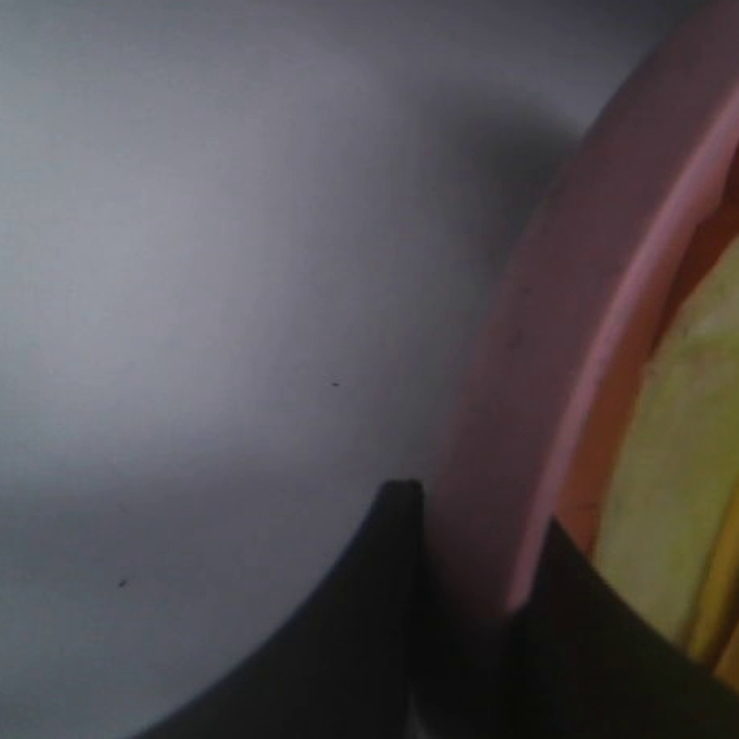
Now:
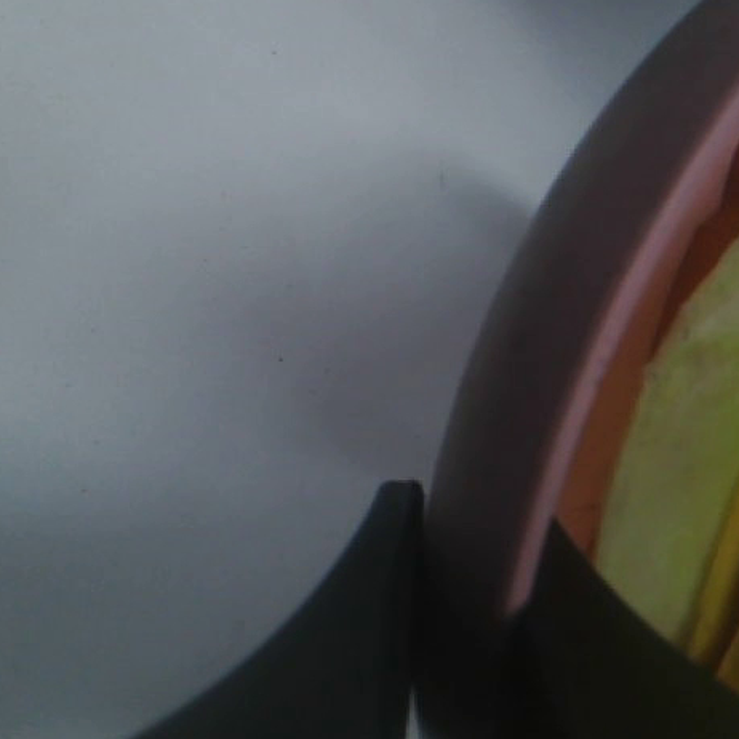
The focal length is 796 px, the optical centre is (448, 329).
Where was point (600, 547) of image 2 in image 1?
moved
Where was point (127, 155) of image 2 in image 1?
out of view
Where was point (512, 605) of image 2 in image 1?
on the gripper
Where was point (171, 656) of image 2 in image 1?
out of view
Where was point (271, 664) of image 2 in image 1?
on the gripper
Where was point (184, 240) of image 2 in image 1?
out of view
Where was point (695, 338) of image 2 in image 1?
moved
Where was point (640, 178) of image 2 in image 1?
on the gripper
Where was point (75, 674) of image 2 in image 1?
out of view
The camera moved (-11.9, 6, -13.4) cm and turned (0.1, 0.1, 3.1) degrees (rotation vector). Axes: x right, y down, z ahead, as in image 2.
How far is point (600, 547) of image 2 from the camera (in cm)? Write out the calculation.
Match in image 1: it moved, so can't triangulate
Estimated depth ≈ 11.8 cm
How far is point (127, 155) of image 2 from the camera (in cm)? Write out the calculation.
Match in image 1: out of view, so can't triangulate
Estimated depth ≈ 20.8 cm
